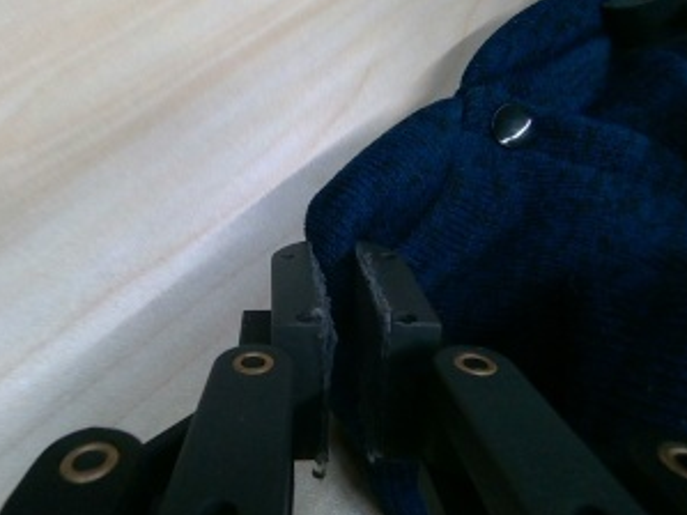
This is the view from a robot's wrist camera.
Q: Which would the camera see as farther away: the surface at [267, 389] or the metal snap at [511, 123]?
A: Given the surface at [267, 389] and the metal snap at [511, 123], the farther one from the lens is the metal snap at [511, 123].
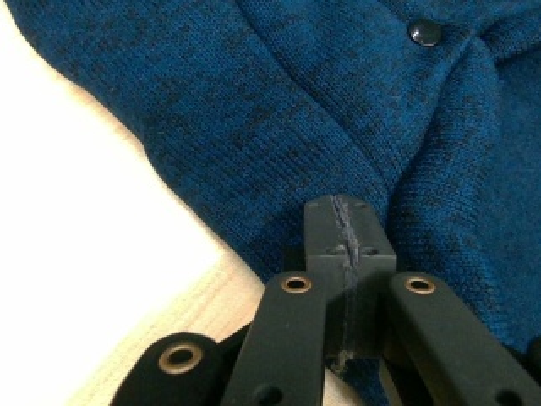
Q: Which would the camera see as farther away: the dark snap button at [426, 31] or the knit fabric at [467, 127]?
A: Given the dark snap button at [426, 31] and the knit fabric at [467, 127], the farther one from the lens is the dark snap button.
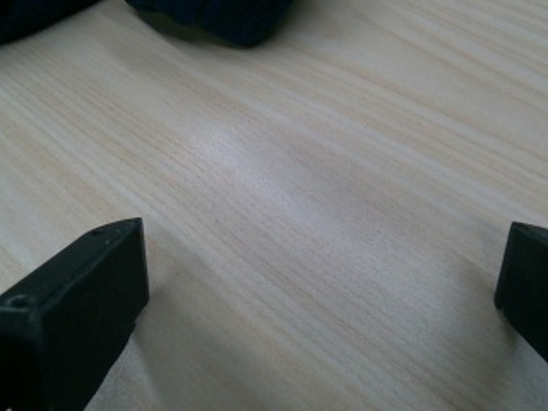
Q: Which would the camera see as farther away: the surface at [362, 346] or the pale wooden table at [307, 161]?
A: Given the surface at [362, 346] and the pale wooden table at [307, 161], the farther one from the lens is the pale wooden table at [307, 161].
